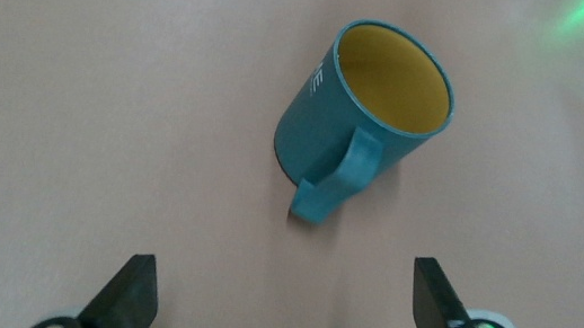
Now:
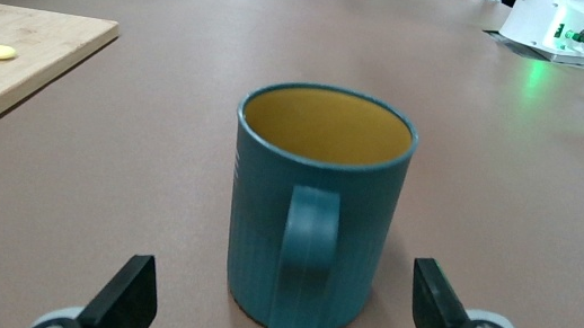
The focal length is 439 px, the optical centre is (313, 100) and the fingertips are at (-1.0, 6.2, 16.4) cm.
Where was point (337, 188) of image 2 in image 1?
[385, 140]
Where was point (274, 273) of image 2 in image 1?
[316, 160]
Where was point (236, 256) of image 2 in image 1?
[287, 129]
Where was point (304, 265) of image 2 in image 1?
[347, 182]
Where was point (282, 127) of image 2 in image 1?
[358, 57]
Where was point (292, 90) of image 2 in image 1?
[377, 27]
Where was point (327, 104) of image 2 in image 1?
[397, 46]
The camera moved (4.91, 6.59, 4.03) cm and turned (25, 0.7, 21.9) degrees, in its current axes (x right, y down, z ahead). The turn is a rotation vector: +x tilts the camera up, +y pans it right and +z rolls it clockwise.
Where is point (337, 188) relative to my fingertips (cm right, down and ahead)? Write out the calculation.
Match in image 1: (385, 140)
Lens distortion: small
Without the rotation = (385, 140) rotated by (-25, -0.7, -21.9) degrees = (439, 314)
Parallax in y = 314 - 188 = 126 px
Pixels from centre = 314 - 100 = 214 px
Depth = (focal length * move down - pixels from centre * move ahead) / parallax = (439 * 6.59 - 214 * 4.03) / 126 = (2893.01 - 862.42) / 126 = 2030.59 / 126 = 16.1 cm
Right of the camera = (x - centre x) * depth / focal length = (337 - 313) * 16.1 / 439 = 0.9 cm
Down from the camera = (y - centre y) * depth / focal length = (188 - 100) * 16.1 / 439 = 3.2 cm
Offset = (right, down, depth) - fingertips = (0.9, 3.2, 16.1) - (-1.0, 6.2, 16.4) = (1.9, -3.0, -0.3) cm
Between the fingers? no
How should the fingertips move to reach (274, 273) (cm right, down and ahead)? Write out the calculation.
Match in image 1: (316, 160)
Lens distortion: small
Without the rotation = (316, 160) rotated by (-25, -0.7, -21.9) degrees = (378, 371)
Parallax in x = 378 - 274 = 104 px
Pixels from centre = 378 - 313 = 65 px
Depth = (focal length * move right - pixels from centre * move ahead) / parallax = (439 * 4.91 - 65 * 4.03) / 104 = (2155.49 - 261.95) / 104 = 1893.54 / 104 = 18.2 cm
Right of the camera = (x - centre x) * depth / focal length = (274 - 313) * 18.2 / 439 = -1.6 cm
Down from the camera = (y - centre y) * depth / focal length = (273 - 100) * 18.2 / 439 = 7.2 cm
Offset = (right, down, depth) - fingertips = (-1.6, 7.2, 18.2) - (-1.0, 6.2, 16.4) = (-0.6, 1.0, 1.8) cm
Between the fingers? no
